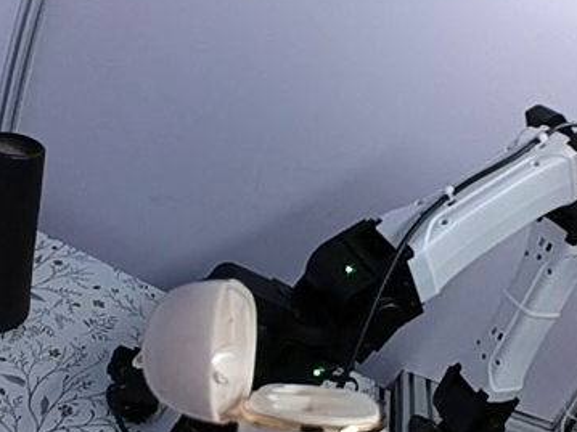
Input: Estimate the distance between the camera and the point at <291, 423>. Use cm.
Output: Around 6.9 centimetres.
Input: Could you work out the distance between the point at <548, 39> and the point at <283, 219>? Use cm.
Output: Around 43.9 centimetres.
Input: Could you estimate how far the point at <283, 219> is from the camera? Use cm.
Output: Around 77.1 centimetres.
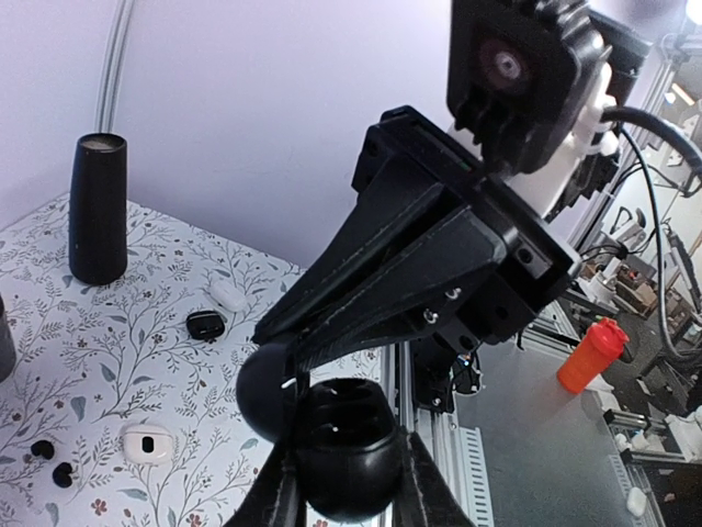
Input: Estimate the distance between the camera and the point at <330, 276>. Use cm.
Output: Around 11.7 centimetres.
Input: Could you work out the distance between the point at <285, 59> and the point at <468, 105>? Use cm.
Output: Around 59.8 centimetres.
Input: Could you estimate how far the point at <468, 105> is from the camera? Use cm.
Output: Around 9.6 centimetres.
